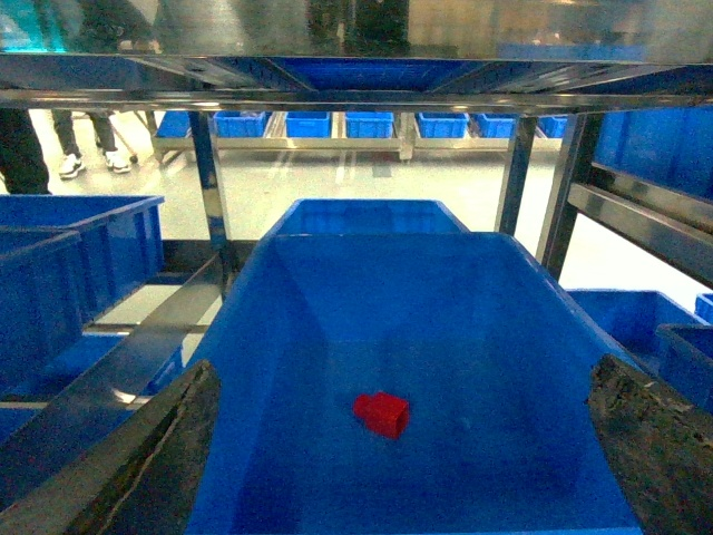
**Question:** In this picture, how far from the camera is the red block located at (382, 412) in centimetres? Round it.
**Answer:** 50 cm.

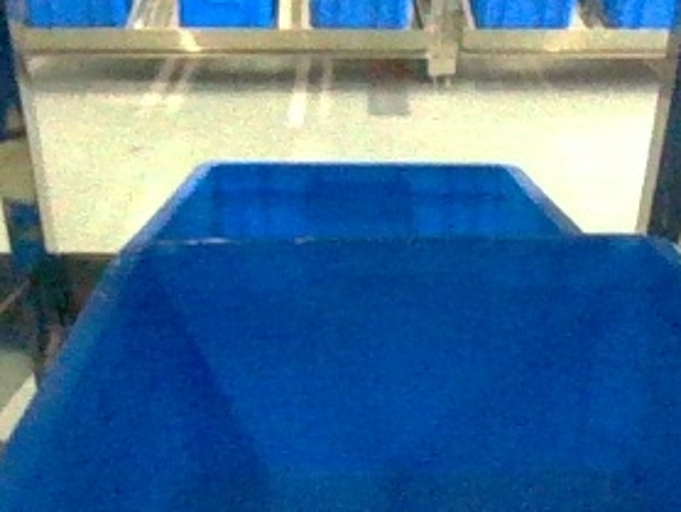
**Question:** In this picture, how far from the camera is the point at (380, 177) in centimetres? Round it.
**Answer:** 104 cm.

